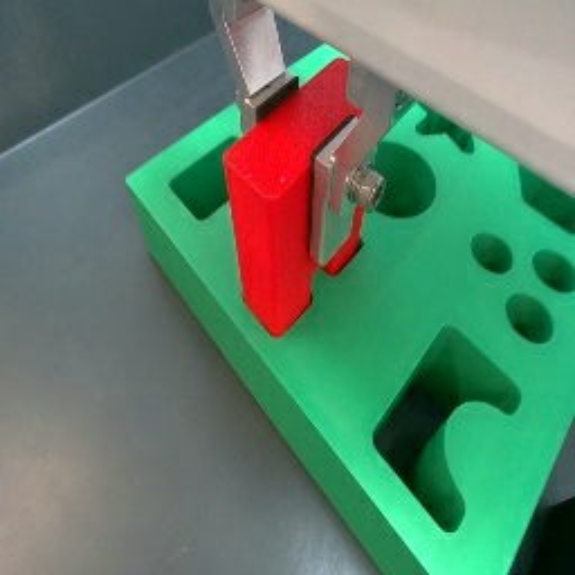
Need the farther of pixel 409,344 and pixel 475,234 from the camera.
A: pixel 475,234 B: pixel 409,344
A
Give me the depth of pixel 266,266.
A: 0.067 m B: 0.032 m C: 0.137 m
C
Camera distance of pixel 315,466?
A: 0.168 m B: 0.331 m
A
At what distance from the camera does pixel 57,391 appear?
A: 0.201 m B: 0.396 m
A
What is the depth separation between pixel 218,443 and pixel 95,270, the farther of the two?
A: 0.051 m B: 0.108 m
A
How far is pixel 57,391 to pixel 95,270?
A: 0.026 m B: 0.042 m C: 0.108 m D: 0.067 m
D
